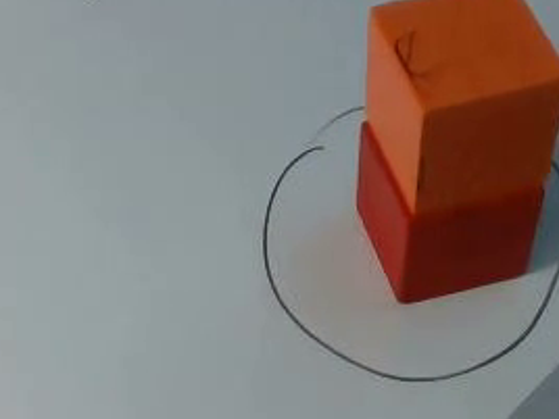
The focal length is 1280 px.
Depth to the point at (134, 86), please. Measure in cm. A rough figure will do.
~56 centimetres
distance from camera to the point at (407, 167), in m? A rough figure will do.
~0.43 metres
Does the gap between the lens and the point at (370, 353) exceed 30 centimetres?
yes
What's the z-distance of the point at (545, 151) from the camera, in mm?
~433 millimetres
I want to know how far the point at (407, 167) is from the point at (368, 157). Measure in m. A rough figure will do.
~0.04 metres
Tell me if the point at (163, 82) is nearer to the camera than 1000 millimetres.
yes
